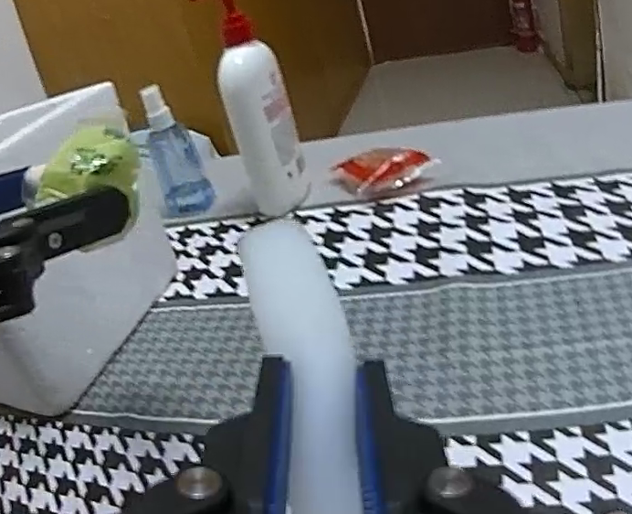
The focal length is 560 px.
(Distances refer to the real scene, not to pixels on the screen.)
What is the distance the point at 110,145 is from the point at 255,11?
1909 mm

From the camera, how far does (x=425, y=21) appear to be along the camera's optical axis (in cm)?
361.7

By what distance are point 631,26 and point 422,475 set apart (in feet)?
5.899

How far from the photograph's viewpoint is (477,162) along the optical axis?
0.475 meters

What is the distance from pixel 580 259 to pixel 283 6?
2180 mm

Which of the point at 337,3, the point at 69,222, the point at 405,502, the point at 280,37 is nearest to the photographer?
the point at 405,502

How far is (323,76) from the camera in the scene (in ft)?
8.731

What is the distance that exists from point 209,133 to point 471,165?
4.147ft

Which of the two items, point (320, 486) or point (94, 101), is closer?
point (320, 486)

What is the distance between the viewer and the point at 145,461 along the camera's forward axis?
0.278 m

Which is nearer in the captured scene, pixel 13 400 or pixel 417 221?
pixel 13 400

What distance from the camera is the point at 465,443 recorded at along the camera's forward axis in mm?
242

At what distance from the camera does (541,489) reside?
0.208 metres

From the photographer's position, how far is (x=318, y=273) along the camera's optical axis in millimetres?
148

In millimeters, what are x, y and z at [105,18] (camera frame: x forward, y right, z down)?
(1463, -625, -696)

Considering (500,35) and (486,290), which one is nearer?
(486,290)

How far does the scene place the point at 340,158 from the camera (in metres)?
0.557

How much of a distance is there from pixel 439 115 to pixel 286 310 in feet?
9.033

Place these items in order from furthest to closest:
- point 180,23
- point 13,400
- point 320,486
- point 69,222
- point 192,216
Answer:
point 180,23
point 192,216
point 13,400
point 69,222
point 320,486

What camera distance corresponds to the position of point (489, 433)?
0.795ft

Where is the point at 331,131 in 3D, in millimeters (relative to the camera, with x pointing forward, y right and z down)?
(2729, 79, -621)

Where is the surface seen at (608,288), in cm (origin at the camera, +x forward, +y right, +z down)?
(29.8, 17.2, 2.0)

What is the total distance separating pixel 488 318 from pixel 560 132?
0.270 m
